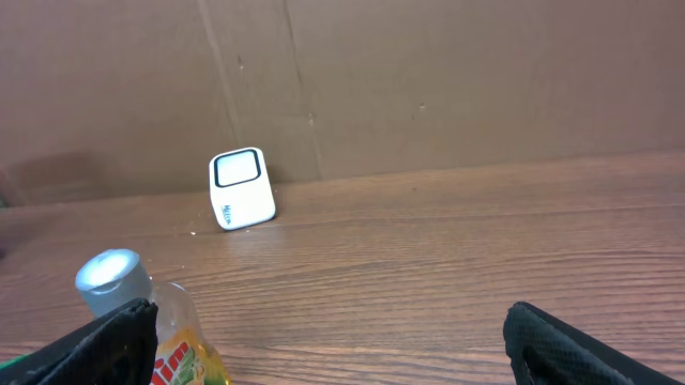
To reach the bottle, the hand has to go left.
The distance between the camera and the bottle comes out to seven inches.
